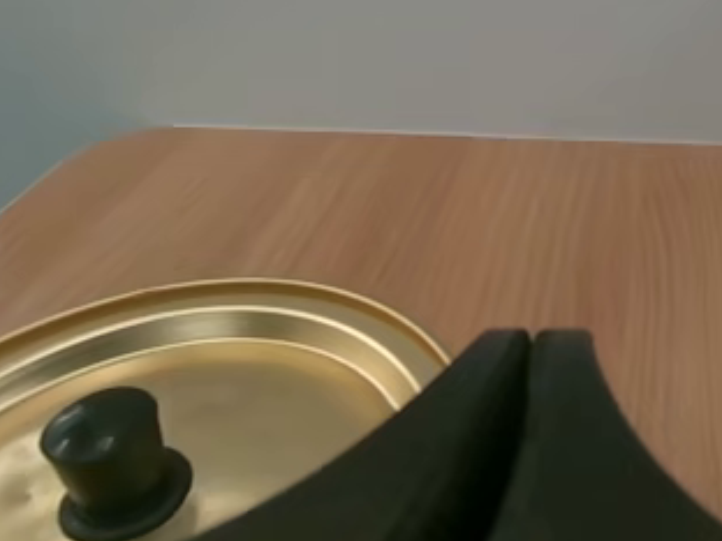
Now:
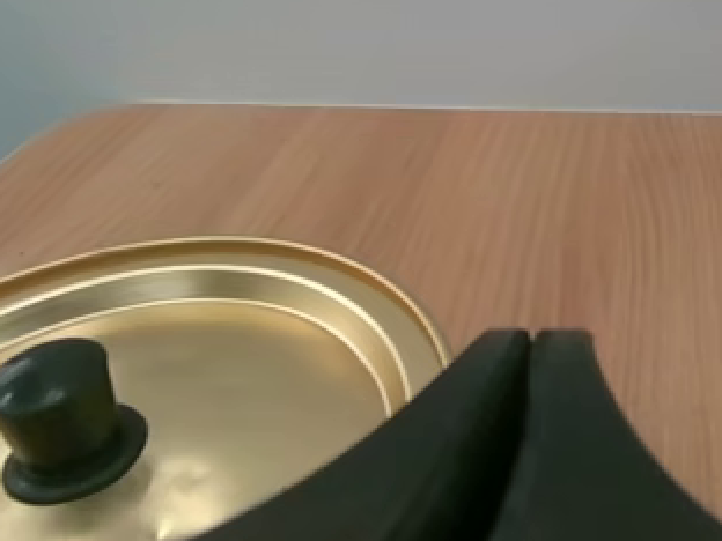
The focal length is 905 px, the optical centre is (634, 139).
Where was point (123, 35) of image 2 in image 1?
[151, 62]
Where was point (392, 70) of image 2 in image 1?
[411, 98]
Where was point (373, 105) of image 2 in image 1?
[392, 131]
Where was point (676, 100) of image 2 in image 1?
[688, 130]
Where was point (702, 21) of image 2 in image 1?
[714, 55]
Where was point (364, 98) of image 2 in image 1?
[383, 125]
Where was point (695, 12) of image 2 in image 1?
[707, 46]
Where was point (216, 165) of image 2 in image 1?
[240, 191]
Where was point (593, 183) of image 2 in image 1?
[607, 214]
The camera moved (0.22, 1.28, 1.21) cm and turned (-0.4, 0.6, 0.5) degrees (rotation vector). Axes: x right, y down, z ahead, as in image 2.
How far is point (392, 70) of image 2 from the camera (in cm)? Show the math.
Same point in image 1: (411, 98)
Lens distortion: small
Without the rotation = (411, 98) rotated by (0.4, -0.6, -0.5) degrees = (400, 94)
Parallax in y = 94 − 70 = 24 px
Pixels from centre = 94 − 139 = -45 px
Depth = (focal length × move down − pixels from centre × move ahead) ÷ parallax = (905 × 1.28 − (-45) × 1.21) ÷ 24 = (1158.4 − (-54.45)) ÷ 24 = 1212.85 ÷ 24 = 50.5 cm
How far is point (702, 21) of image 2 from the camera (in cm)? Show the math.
Same point in image 1: (714, 55)
Lens distortion: small
Without the rotation = (714, 55) rotated by (0.4, -0.6, -0.5) degrees = (704, 48)
Parallax in y = 48 − 21 = 27 px
Pixels from centre = 48 − 139 = -91 px
Depth = (focal length × move down − pixels from centre × move ahead) ÷ parallax = (905 × 1.28 − (-91) × 1.21) ÷ 27 = (1158.4 − (-110.11)) ÷ 27 = 1268.51 ÷ 27 = 47.0 cm
